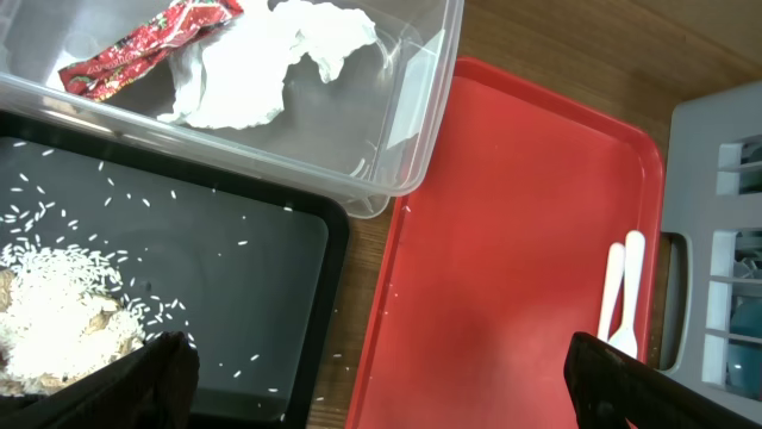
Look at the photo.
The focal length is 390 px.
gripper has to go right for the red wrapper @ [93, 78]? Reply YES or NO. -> NO
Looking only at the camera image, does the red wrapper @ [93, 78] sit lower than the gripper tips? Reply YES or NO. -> NO
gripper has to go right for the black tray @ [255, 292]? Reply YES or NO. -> NO
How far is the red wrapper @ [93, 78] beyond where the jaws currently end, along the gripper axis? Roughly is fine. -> 0.21 meters
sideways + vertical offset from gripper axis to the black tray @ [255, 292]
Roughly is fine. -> left by 0.10 meters, then down by 0.11 meters
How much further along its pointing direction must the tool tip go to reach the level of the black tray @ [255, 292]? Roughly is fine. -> 0.17 meters
